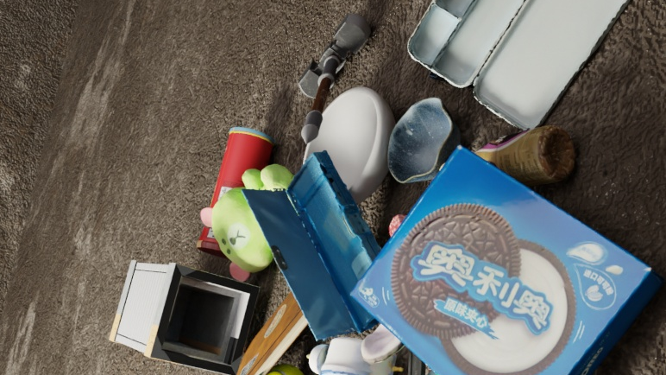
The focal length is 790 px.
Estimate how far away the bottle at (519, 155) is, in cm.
87.4
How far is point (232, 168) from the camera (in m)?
1.30
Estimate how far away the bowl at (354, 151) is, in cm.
110.1
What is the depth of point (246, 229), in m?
1.18
